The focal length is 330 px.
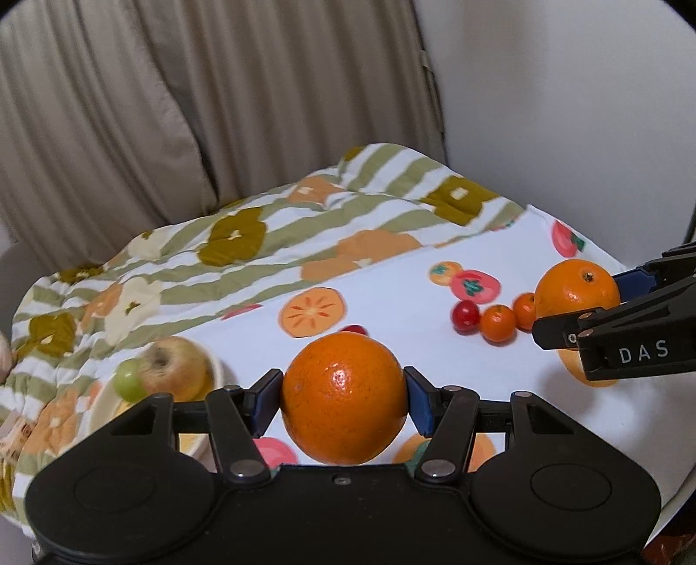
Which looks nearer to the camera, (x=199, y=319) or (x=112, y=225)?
(x=199, y=319)

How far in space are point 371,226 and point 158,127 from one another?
86.4 centimetres

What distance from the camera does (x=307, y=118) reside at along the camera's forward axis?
3.899 ft

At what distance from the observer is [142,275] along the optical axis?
947 mm

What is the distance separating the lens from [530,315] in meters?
0.28

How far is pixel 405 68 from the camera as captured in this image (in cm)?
110.2

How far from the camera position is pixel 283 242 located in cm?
86.8

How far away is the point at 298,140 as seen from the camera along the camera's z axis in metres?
1.24

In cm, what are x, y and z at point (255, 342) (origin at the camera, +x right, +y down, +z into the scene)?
(-10.2, 4.8, 36.9)

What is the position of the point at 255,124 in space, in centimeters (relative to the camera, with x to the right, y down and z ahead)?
(-35.0, -71.8, 113.8)

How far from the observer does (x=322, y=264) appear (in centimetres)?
77.0

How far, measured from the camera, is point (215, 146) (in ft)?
3.59

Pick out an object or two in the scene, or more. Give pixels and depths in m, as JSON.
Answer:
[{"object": "curtains", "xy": [174, 109], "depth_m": 0.891}, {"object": "yellowish apple", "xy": [174, 367], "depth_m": 0.279}, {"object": "small green fruit", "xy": [129, 385], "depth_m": 0.295}, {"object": "smooth orange", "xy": [344, 398], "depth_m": 0.118}]

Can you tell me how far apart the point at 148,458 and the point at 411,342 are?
0.932 ft

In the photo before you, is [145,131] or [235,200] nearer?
[145,131]

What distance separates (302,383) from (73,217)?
5.377 feet

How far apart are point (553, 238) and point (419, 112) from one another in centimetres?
114.9

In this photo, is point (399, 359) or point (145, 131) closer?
point (399, 359)
